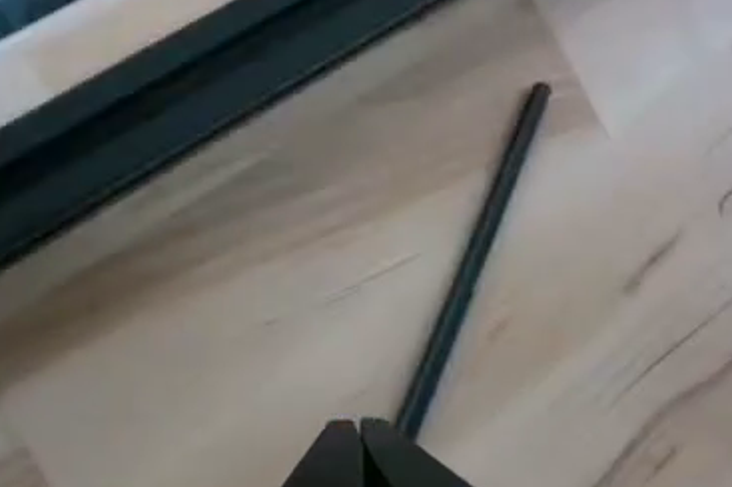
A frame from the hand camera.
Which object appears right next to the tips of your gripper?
a thin dark rod
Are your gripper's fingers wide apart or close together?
close together
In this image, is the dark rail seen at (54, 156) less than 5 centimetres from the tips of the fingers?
No
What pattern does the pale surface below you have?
wood grain with darker streaks
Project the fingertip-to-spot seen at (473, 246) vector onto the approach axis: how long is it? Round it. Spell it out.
Seven centimetres
